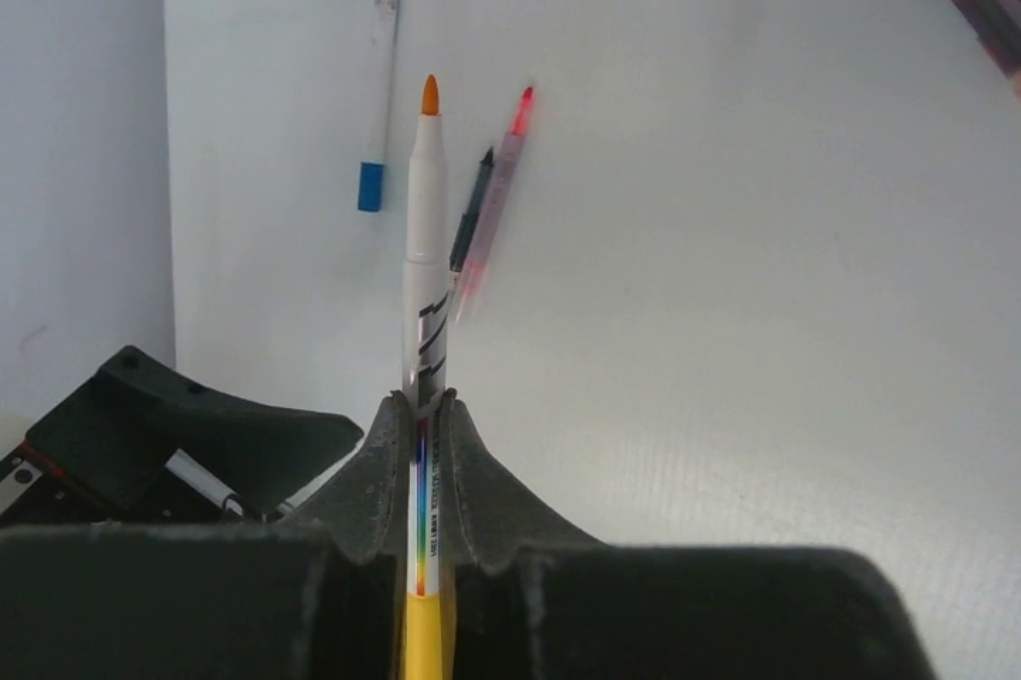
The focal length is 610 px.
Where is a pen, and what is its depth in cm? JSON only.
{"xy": [514, 140], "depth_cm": 34.0}
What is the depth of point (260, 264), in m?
0.530
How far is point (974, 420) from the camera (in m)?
0.228
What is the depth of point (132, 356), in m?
0.279
